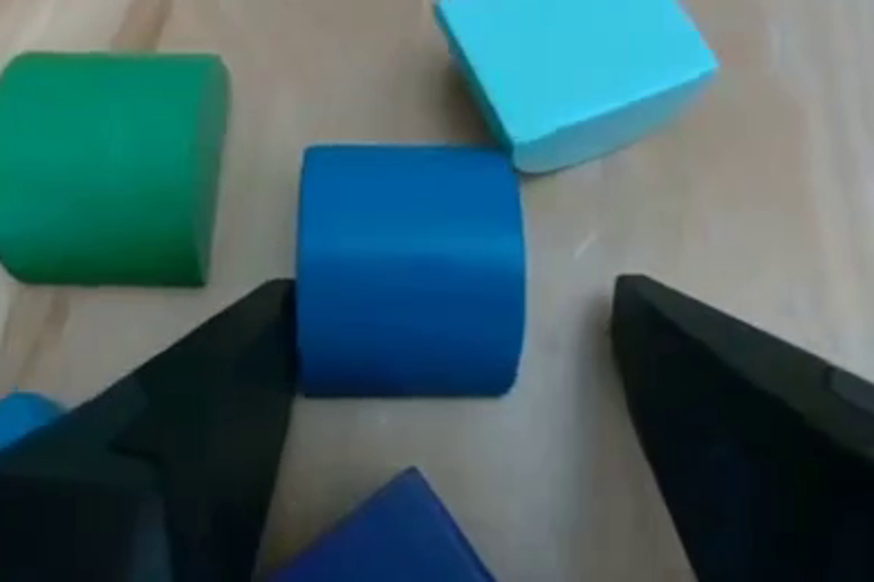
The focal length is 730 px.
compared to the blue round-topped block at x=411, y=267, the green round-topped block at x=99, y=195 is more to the left in this shot.
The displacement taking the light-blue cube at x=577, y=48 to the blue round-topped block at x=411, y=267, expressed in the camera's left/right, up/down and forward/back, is 2.6 centimetres to the left, 3.1 centimetres down and 1.7 centimetres back.
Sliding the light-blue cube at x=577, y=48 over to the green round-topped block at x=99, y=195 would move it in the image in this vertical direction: down.
